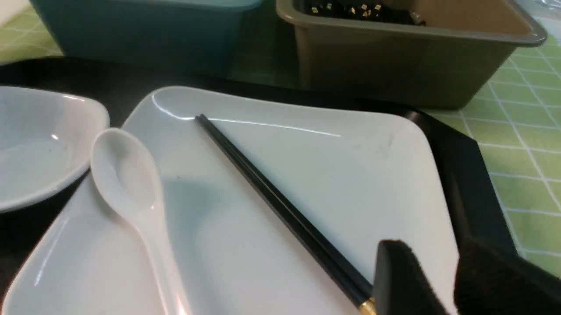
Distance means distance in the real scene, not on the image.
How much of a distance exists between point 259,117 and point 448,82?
18.0 centimetres

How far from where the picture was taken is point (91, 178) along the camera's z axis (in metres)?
0.277

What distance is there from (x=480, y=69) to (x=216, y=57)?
247 mm

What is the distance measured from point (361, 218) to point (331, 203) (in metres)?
0.025

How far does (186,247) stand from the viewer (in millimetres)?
260

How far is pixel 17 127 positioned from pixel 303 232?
245 mm

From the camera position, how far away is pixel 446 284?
0.800 feet

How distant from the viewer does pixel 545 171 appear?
13.75 inches

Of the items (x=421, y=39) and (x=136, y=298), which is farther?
(x=421, y=39)

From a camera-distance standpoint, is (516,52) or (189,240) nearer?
(189,240)

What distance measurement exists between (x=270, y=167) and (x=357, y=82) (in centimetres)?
12.9

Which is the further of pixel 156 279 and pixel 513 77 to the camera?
pixel 513 77

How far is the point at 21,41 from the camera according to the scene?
1.458 ft

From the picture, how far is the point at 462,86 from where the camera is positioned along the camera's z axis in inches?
15.04

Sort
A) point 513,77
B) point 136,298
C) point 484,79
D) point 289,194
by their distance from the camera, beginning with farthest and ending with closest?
point 513,77, point 484,79, point 289,194, point 136,298

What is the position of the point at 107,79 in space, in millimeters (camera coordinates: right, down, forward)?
(-179, -85, 395)

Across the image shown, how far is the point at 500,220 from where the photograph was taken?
27.5cm

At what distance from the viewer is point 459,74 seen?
36.7cm

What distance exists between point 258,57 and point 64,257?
0.305 m

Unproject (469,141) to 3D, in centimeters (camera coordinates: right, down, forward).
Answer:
(15.2, -2.0, 33.6)

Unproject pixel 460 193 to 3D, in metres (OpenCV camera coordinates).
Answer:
(0.125, 0.021, 0.289)

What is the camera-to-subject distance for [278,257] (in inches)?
10.23

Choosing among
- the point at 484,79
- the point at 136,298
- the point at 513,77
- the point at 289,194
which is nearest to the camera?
the point at 136,298
